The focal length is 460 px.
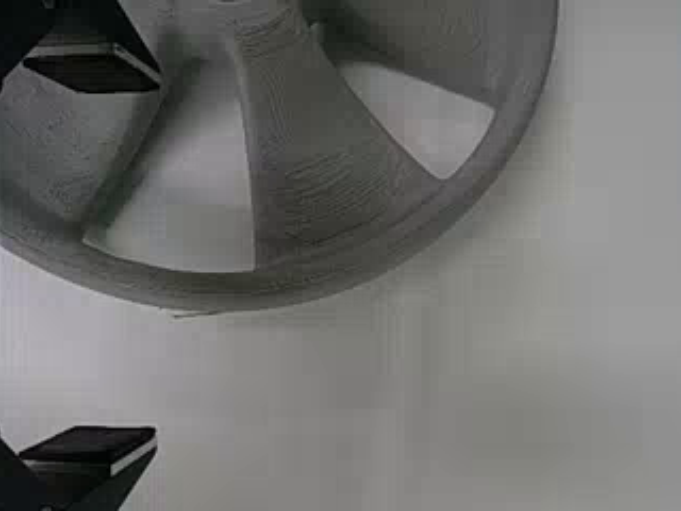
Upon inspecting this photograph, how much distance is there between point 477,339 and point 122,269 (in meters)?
0.165

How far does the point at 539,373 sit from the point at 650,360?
0.063 meters

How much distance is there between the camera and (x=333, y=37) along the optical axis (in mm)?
234

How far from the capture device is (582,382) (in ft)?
0.752

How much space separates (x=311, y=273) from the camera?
19.0 cm

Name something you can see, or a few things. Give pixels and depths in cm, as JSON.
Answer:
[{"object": "wheel", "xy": [326, 186], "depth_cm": 21.1}]

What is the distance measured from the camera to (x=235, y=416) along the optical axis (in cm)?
22.4

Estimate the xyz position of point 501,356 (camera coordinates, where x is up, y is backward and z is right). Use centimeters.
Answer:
(-5.2, -23.0, 8.3)

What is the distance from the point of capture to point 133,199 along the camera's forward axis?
0.228 metres

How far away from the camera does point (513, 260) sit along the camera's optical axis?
0.768 feet

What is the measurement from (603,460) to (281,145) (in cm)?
22.6

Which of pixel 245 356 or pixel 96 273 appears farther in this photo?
pixel 245 356

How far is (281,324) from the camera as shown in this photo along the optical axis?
22.8cm

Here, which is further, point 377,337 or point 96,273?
point 377,337

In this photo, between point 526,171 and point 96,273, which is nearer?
point 96,273

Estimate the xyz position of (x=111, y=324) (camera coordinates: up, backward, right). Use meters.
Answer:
(-0.033, -0.226, -0.107)

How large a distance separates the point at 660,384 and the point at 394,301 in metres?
0.151

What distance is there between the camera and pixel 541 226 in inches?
9.29
